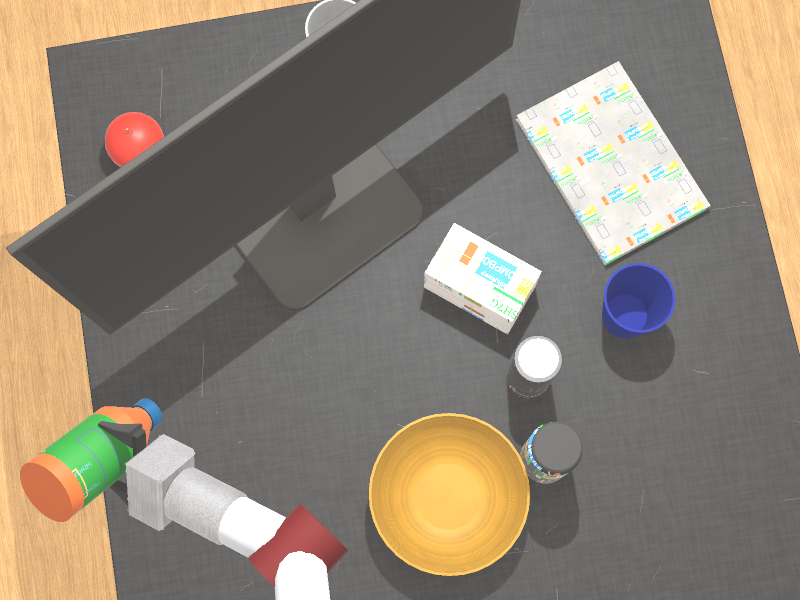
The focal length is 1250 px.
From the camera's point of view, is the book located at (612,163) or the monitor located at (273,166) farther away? The book
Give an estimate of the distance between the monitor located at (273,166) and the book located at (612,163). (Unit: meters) Approx. 0.48 m
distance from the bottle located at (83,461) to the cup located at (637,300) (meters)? Approx. 0.74 m
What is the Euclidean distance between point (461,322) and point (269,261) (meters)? Approx. 0.25 m
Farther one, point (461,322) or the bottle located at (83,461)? Point (461,322)
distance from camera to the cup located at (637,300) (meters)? Approx. 1.55 m
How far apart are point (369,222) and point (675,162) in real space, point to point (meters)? Approx. 0.39 m
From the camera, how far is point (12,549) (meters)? Approx. 2.23 m
